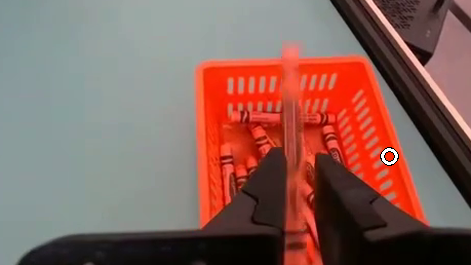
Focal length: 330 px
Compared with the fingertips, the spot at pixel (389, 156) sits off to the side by 58 millimeters right.
